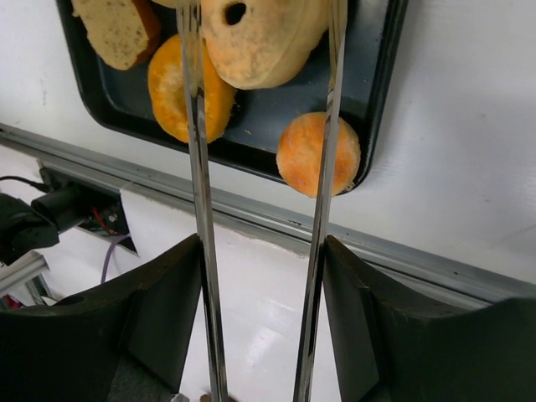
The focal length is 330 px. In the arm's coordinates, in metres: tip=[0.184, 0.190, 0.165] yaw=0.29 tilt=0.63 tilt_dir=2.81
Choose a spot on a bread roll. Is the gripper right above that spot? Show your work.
Bread roll: at (261, 41)
Going straight down, the gripper lands at: (349, 156)
Error right in the picture ≈ -0.062 m
Error up in the picture ≈ 0.073 m
Picture right, in the arm's axes = (cos(yaw), sin(yaw)) = (cos(0.29), sin(0.29)) = (0.958, 0.286)
Picture up, in the arm's axes = (-sin(yaw), cos(yaw)) = (-0.286, 0.958)
Move = error right × picture right + error up × picture up = -0.062 × (0.958, 0.286) + 0.073 × (-0.286, 0.958) = (-0.080, 0.052) m
New position = tip + move = (0.184, 0.190) + (-0.080, 0.052) = (0.104, 0.242) m
Distance to move = √((-0.080)² + 0.052²) = 0.095 m
Lined up (within 0.02 m)? 0.095 ≥ 0.02, so no
